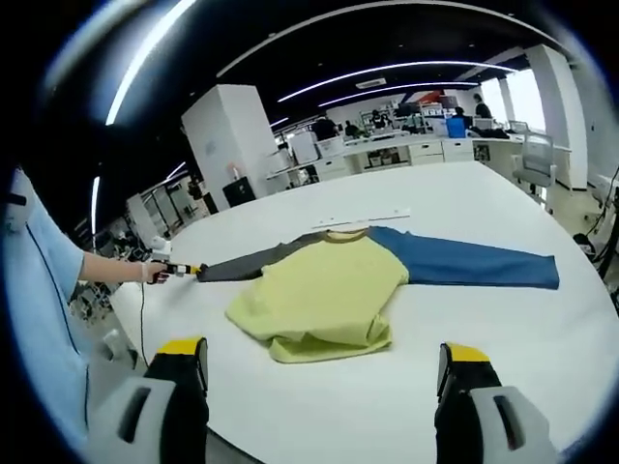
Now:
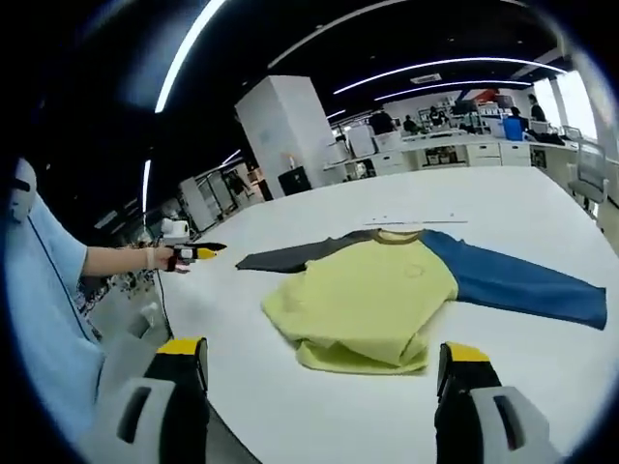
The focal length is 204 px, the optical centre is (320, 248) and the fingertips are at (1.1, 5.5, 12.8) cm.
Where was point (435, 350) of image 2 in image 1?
[396, 328]
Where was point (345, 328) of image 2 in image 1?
[312, 320]
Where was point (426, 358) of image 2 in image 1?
[389, 335]
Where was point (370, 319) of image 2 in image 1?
[333, 309]
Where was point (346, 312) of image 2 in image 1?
[309, 307]
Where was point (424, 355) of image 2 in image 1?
[387, 333]
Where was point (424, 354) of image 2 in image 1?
[387, 332]
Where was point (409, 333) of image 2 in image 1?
[371, 315]
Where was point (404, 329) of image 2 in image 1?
[366, 312]
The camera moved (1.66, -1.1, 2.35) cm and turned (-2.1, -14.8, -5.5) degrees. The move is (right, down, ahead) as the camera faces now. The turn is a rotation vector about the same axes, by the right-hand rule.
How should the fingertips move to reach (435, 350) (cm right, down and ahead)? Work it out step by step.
Match in image 1: (396, 328)
Lens distortion: too large to triangulate
Depth by eye ~ 19.6 cm
Right of the camera ~ 13.9 cm
Down from the camera ~ 12.4 cm
From the fingertips = (right, down, depth) - fingertips = (13.9, 12.4, 19.6) - (1.1, 5.5, 12.8) = (12.8, 6.9, 6.8) cm
Between the fingers? no
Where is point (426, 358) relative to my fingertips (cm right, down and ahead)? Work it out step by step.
Match in image 1: (389, 335)
Lens distortion: too large to triangulate
Depth by eye ~ 18.6 cm
Right of the camera ~ 12.1 cm
Down from the camera ~ 12.5 cm
From the fingertips = (right, down, depth) - fingertips = (12.1, 12.5, 18.6) - (1.1, 5.5, 12.8) = (11.0, 7.0, 5.8) cm
Between the fingers? no
